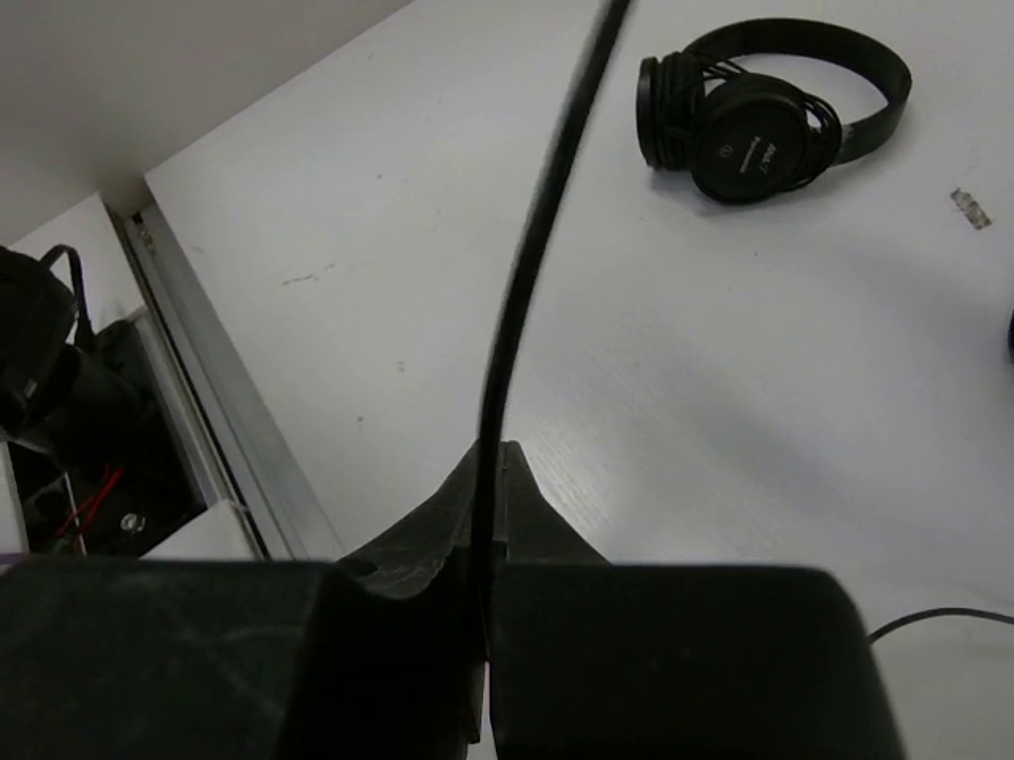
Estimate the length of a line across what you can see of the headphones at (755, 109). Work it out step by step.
True size ≈ 17.2 cm
Edge pixels: (641, 146), (904, 62)
Size in the image = √((904 − 641)² + (146 − 62)²) = 276 px
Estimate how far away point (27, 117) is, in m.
0.514
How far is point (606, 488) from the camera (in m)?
0.310
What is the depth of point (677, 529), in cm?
29.1
